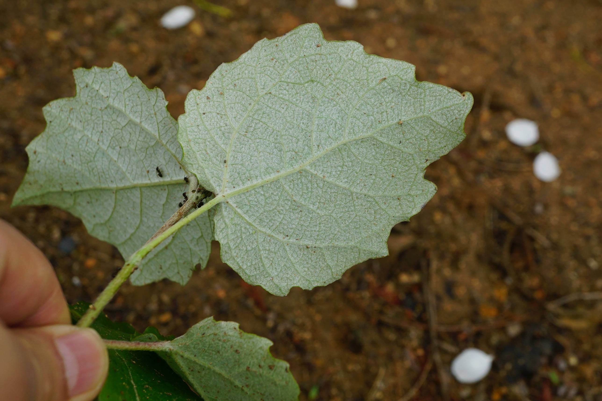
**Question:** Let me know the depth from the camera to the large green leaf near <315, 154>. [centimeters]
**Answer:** The camera is 17.6 centimeters from the large green leaf near <315, 154>.

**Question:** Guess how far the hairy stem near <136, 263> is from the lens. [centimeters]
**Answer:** It's 16.5 centimeters away.

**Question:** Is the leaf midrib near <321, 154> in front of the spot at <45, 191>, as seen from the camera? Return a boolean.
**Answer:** true

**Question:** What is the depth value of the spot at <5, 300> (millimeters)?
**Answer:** It's about 152 millimeters away.

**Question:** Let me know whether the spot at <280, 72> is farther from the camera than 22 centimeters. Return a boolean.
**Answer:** false

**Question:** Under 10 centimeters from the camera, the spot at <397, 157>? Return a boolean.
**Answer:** false

